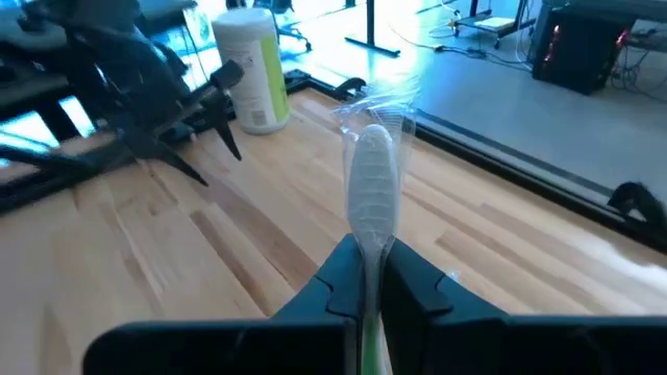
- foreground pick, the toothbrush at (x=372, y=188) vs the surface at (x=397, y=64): The toothbrush at (x=372, y=188)
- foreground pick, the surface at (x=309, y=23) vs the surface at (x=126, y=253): The surface at (x=126, y=253)
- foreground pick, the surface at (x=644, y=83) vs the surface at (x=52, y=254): The surface at (x=52, y=254)
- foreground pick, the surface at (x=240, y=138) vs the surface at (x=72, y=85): The surface at (x=240, y=138)
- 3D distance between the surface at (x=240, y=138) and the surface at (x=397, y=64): 271 cm
